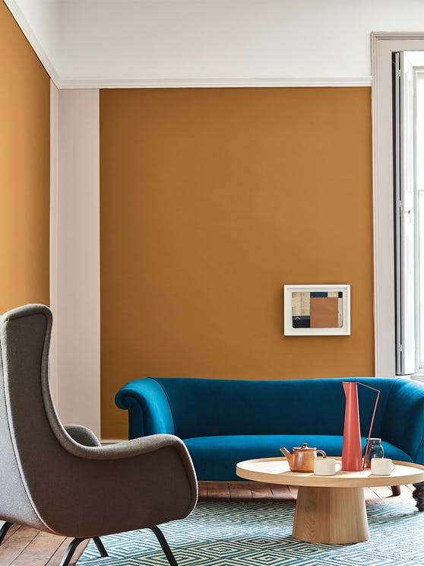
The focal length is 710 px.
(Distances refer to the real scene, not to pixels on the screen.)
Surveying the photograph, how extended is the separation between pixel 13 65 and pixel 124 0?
1537 mm

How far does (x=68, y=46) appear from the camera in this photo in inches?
213

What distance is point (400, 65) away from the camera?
538 cm

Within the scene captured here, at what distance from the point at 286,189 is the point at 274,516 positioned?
2.47 m

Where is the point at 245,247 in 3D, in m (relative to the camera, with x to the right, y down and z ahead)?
(0.25, -0.27, 5.34)

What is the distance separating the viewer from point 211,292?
5.32 m

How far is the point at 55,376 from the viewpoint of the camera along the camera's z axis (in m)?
5.26

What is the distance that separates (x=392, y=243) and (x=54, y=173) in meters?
2.58

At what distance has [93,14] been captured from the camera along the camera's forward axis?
17.8 ft

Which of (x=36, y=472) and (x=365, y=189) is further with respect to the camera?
(x=365, y=189)

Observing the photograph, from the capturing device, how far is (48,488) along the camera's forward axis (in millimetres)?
2396

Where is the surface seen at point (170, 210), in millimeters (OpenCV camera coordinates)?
(-313, -549, 5359)

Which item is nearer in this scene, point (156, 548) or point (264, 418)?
point (156, 548)

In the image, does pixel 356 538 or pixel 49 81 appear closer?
pixel 356 538

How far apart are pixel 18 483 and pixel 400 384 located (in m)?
2.94

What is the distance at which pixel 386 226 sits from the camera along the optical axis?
5.32 m

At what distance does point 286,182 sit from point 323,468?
8.56 ft

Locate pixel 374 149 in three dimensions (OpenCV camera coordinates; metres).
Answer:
(1.23, -1.01, 5.35)

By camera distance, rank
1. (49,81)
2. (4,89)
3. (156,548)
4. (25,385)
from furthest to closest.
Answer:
(49,81) > (4,89) > (156,548) > (25,385)

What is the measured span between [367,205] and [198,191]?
128cm

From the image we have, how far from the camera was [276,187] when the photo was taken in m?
5.36

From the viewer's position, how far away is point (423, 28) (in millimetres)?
5395

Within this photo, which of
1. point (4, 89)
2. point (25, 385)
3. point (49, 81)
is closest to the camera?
point (25, 385)
